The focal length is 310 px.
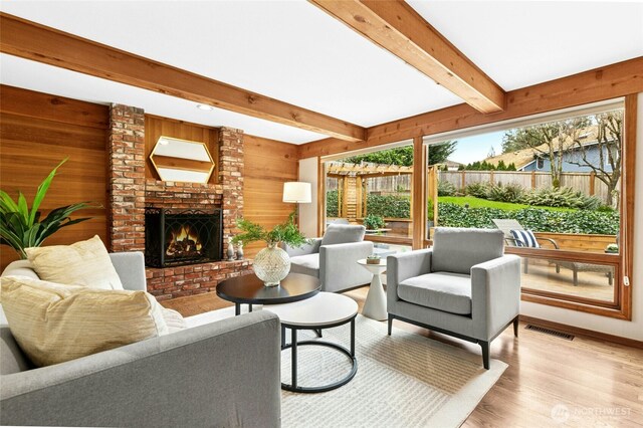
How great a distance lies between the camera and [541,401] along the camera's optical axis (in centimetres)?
174

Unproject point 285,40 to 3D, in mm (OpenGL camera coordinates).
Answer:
(-256, 1243, -2219)

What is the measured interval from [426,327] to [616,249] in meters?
1.85

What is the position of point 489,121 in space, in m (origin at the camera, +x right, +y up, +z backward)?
(1.78, 0.98, -3.26)

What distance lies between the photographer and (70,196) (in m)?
3.43

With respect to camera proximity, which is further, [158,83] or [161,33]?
[158,83]

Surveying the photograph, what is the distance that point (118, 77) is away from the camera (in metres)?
2.41

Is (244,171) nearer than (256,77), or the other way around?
(256,77)

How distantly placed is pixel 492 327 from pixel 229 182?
3.66 metres

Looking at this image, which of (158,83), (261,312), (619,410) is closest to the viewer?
(261,312)

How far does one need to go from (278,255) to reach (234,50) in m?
1.59

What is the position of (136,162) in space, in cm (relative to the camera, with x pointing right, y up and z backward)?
(-217, 61, -363)

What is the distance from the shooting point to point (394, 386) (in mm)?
1863

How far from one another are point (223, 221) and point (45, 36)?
2.71 meters

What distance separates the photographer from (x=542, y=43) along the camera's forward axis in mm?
2236

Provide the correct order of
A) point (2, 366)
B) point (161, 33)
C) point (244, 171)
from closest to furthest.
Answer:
point (2, 366) < point (161, 33) < point (244, 171)

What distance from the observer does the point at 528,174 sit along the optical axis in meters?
3.20

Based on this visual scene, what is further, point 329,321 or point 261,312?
point 329,321

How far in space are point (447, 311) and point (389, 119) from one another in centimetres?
269

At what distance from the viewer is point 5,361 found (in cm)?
79

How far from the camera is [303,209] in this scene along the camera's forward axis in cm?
557

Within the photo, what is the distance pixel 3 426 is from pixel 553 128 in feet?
13.1

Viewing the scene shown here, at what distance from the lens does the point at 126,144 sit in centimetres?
356
